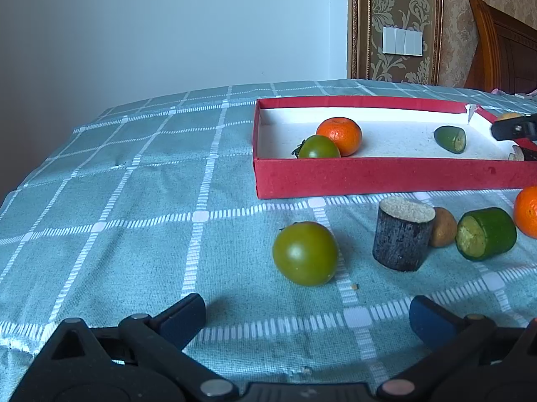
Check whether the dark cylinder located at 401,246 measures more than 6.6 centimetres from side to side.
No

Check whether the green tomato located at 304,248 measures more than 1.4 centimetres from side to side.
Yes

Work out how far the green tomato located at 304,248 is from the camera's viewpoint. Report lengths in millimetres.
Roughly 155 millimetres.

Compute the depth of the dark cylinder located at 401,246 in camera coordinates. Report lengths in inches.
That's 6.8 inches.

